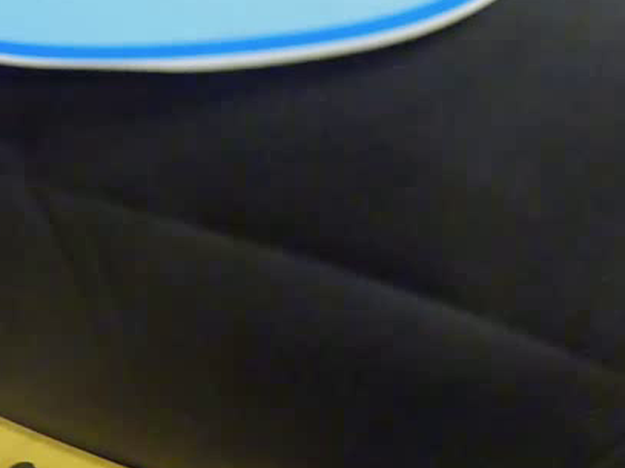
Prompt: For this image, is point (416, 284) less than 50 centimetres away from the camera? Yes or no?
Response: yes

Prompt: what depth is point (140, 169) at
[cm] Digits only.
Response: 19.1

Prompt: How far away from the viewer does point (352, 424) sit? [cm] Digits only.
Response: 23.7

Prompt: I'd like to know which is nearer the camera: point (536, 52) or point (585, 312).
Response: point (536, 52)

Prompt: What's the range from the camera to point (513, 148)? [cm] Digits only.
Response: 16.6

Prompt: How far away does point (565, 344) sit from the point where this was shot? [cm] Digits only.
Response: 19.2

Prompt: Straight-line distance, point (140, 169) to point (513, 148)? [cm] Digits only.
Response: 14.2

Prompt: distance point (565, 344) and point (585, 312)
[cm] Digits only.
Response: 2.0

